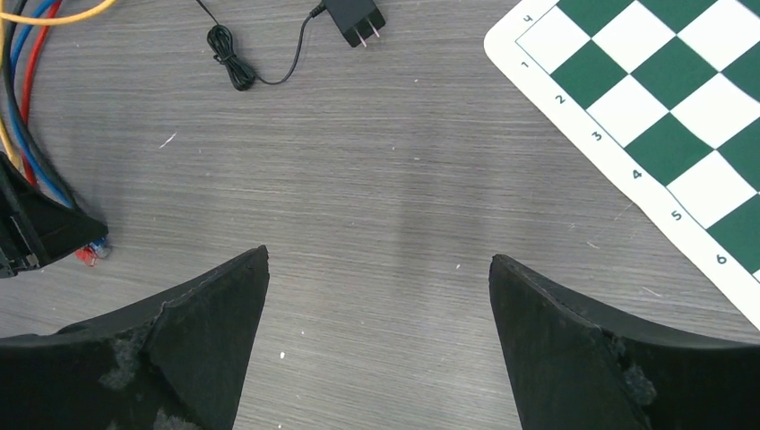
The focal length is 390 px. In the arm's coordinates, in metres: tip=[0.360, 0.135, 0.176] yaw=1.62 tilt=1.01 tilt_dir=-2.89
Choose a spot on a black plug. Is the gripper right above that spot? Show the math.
Black plug: pixel (357, 18)
Spot straight below the gripper: (442, 256)
Offset right in the picture ≈ -0.059 m
Offset up in the picture ≈ 0.187 m
Picture right, in the arm's axes = (cos(yaw), sin(yaw)) = (cos(1.62), sin(1.62)) = (-0.049, 0.999)
Picture up, in the arm's axes = (-sin(yaw), cos(yaw)) = (-0.999, -0.049)
Move = offset right · picture right + offset up · picture up = -0.059 · (-0.049, 0.999) + 0.187 · (-0.999, -0.049) = (-0.184, -0.068) m
Goal = tip + move = (0.360, 0.135) + (-0.184, -0.068) = (0.176, 0.067) m
Length of the move = √((-0.184)² + (-0.068)²) = 0.196 m
Lined up (within 0.02 m)? 0.196 ≥ 0.02, so no
